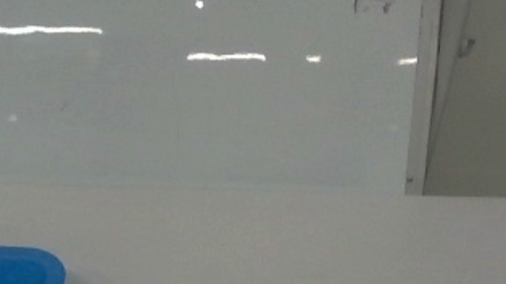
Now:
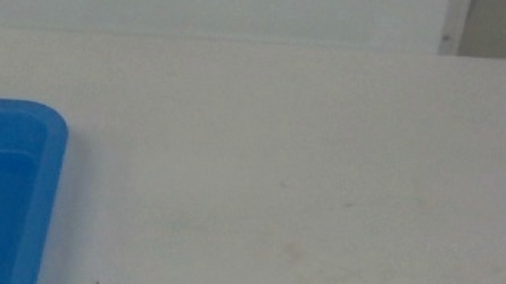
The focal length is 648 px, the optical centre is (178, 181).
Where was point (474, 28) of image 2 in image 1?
[435, 170]
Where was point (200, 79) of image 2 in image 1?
[187, 224]
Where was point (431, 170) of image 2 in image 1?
out of view
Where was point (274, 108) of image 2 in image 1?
[254, 248]
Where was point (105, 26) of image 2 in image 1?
[102, 180]
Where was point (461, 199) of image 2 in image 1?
out of view
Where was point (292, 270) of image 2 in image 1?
out of view
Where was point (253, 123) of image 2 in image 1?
[235, 262]
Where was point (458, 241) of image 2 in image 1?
out of view
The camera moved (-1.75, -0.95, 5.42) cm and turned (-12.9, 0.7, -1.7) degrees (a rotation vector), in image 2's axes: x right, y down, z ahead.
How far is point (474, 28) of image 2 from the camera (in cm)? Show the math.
In image 1: (435, 170)
Lens distortion: small
With the camera's turn undone = (435, 170) rotated by (12.9, -0.7, 1.7) degrees = (435, 29)
Parallax in x = 435 - 474 = -39 px
Pixels from centre = 435 - 178 = 257 px
Depth = (focal length * move right - pixels from centre * move ahead) / parallax = (648 * (-1.75) - 257 * 5.42) / (-39) = (-1134 - 1392.94) / (-39) = -2526.94 / (-39) = 64.8 cm
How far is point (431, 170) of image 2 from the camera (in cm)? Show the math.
In image 1: out of view, so can't triangulate
Depth ~ 48.4 cm
